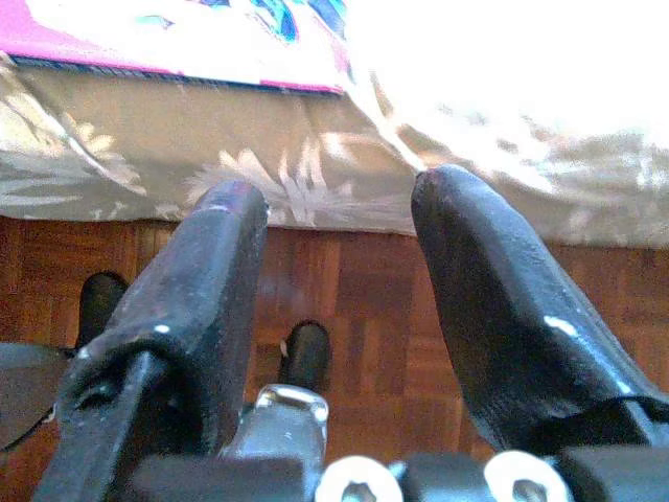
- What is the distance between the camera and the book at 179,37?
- 10.2 in
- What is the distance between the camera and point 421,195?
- 3.8 in
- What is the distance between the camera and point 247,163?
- 13.1 in
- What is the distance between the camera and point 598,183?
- 14.6 in
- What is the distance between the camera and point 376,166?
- 13.3 in
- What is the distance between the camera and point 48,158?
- 12.7 in
